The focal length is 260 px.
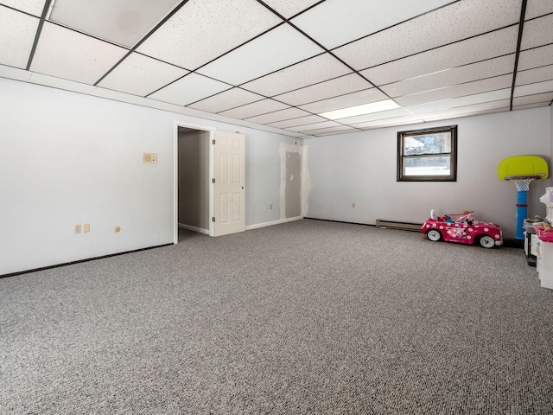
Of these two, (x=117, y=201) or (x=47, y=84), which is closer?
(x=47, y=84)

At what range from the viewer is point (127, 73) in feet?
9.35

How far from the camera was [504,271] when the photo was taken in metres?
3.16

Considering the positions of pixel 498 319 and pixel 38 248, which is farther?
pixel 38 248

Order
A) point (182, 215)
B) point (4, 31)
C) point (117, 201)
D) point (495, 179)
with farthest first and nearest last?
point (182, 215), point (495, 179), point (117, 201), point (4, 31)

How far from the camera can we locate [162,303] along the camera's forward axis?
238cm

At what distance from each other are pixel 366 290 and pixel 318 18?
239cm

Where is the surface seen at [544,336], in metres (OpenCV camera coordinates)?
(1.85, 0.89, 1.83)

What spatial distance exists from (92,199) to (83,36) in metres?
2.19

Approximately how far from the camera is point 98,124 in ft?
12.0

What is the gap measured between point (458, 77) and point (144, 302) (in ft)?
13.2

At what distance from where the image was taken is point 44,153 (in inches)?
127

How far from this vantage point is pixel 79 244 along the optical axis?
3555 millimetres

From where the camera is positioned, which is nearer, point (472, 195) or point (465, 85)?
point (465, 85)

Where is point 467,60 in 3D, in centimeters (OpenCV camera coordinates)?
(186, -142, 257)

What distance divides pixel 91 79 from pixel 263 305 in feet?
10.3

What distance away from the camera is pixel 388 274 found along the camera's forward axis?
309cm

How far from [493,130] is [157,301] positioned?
585cm

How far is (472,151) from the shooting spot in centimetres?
489

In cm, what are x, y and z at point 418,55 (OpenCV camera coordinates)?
(132, -141, 246)

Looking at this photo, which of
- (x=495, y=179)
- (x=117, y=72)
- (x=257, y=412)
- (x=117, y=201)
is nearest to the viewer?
(x=257, y=412)

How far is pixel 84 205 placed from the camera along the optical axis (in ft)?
11.7

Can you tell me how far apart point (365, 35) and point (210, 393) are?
2689 millimetres
